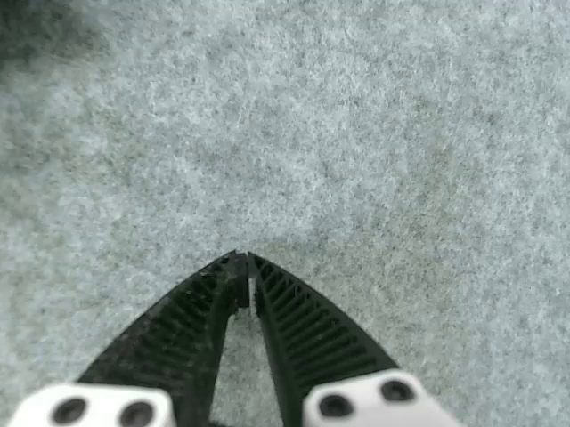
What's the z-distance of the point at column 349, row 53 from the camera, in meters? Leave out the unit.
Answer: 0.170
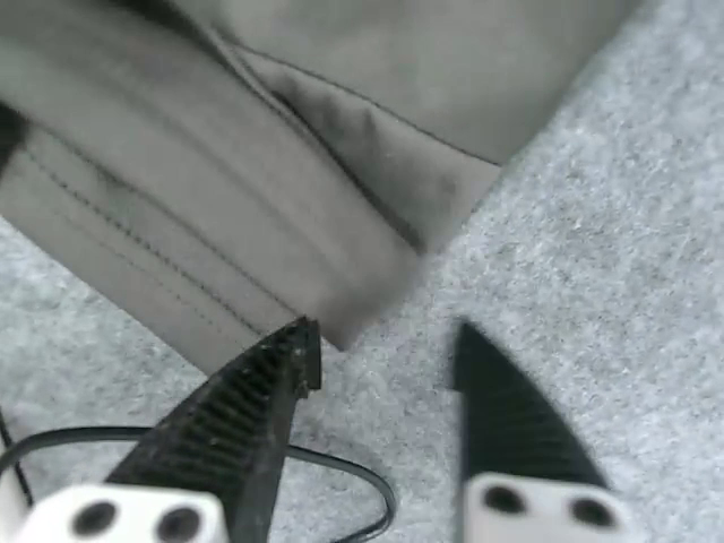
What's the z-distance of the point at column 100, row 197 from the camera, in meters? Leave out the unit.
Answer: 0.127
